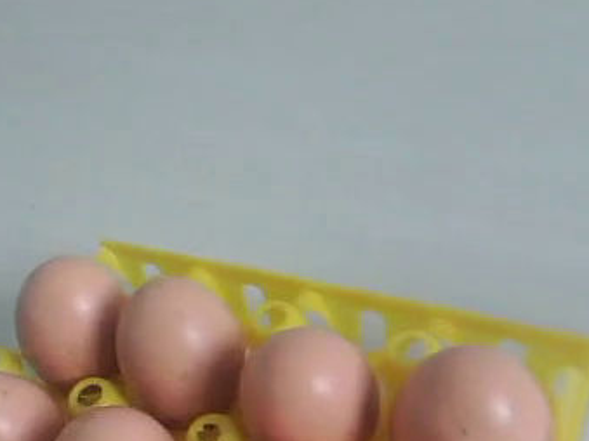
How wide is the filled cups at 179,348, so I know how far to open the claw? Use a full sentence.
The physical width of the filled cups at 179,348 comes out to 4.0 cm.

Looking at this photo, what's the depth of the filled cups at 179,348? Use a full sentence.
Measured from the camera, the filled cups at 179,348 is 25.6 cm away.

